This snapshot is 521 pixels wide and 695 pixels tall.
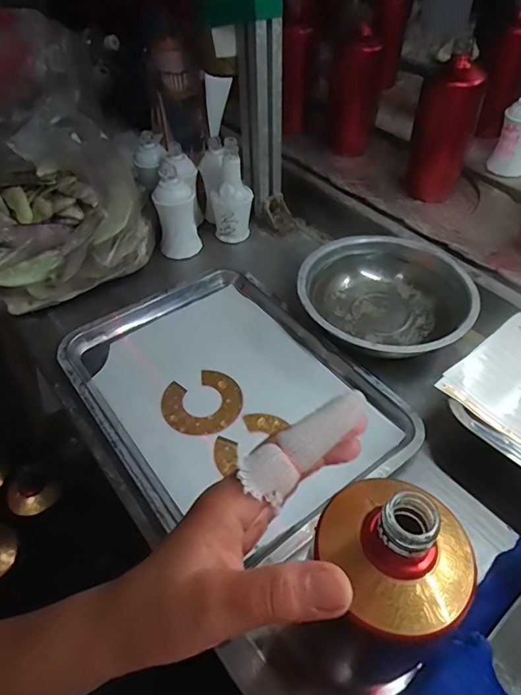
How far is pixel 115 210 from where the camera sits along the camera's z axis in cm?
57.9

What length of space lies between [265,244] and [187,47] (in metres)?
0.277

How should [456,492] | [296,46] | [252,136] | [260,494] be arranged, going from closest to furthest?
[260,494]
[456,492]
[252,136]
[296,46]

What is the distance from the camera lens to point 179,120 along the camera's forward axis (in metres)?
0.704

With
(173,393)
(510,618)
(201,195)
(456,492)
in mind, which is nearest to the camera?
(510,618)

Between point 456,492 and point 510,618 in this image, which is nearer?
point 510,618

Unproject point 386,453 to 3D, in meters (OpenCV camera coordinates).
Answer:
(0.121, 0.102, 0.463)

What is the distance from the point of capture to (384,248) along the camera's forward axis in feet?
2.029

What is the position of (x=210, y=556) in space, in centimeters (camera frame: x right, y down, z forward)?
(-2.3, 9.3, 21.5)

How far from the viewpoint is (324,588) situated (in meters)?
0.185

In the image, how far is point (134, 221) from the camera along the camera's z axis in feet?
2.041

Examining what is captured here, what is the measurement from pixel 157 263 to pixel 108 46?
72.0cm

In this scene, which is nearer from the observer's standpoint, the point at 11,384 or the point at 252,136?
the point at 252,136

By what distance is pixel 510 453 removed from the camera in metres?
0.406

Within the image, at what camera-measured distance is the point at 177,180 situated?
625 mm

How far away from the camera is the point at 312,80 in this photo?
0.852 meters

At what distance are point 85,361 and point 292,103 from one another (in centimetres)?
58.8

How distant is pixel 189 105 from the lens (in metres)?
0.707

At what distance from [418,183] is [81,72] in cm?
58.2

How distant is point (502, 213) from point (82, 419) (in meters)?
0.647

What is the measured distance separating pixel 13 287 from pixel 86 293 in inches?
3.28

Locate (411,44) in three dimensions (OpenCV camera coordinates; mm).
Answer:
(382, -768, 1223)

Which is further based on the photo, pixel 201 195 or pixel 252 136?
pixel 201 195
